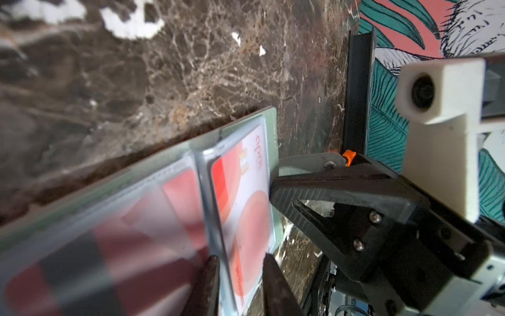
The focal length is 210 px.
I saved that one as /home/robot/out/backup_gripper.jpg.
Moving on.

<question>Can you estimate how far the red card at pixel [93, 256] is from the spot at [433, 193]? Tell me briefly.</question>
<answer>I get 0.179 meters.</answer>
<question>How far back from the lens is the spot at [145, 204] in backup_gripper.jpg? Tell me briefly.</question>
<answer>Roughly 0.064 meters.</answer>
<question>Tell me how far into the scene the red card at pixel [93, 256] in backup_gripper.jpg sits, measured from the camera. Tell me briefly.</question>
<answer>It's roughly 0.053 meters from the lens.</answer>
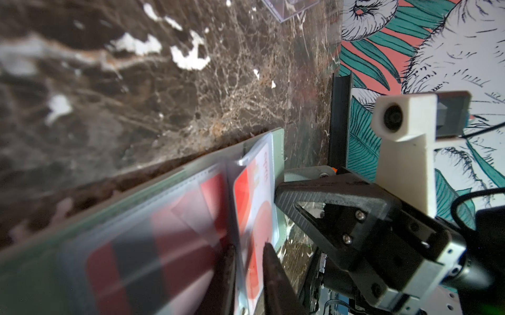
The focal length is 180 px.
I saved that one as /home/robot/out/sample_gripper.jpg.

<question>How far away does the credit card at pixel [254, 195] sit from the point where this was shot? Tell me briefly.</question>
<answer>0.108 meters or so.</answer>
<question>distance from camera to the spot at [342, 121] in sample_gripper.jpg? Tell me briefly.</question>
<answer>0.417 meters or so.</answer>
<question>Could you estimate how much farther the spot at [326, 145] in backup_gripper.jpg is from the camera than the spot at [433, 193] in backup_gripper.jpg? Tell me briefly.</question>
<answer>Looks like 0.178 meters.</answer>
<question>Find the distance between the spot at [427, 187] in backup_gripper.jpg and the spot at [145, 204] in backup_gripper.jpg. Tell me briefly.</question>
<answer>My estimate is 0.168 meters.</answer>
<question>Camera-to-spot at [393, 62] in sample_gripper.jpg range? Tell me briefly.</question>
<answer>About 0.522 meters from the camera.</answer>
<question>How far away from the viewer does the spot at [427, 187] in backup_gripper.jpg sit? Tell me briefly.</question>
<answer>I'd say 0.145 meters.</answer>
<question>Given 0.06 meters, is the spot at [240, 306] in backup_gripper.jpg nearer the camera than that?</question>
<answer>no</answer>
